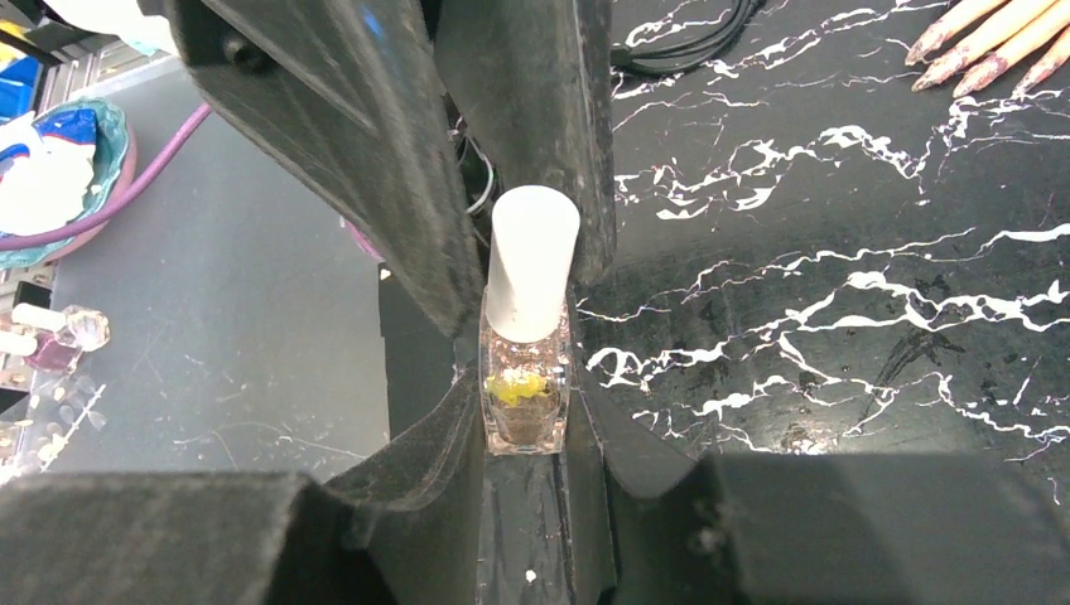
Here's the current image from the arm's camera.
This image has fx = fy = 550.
If you start at the cap located at (x=536, y=214) and move toward the bottle located at (x=525, y=334) in the picture, do you go down or up?
a) down b) up
Answer:
a
Is the cap located at (x=536, y=214) too wide for the fingers, given they open to 40 mm?
a) No b) Yes
Answer:
a
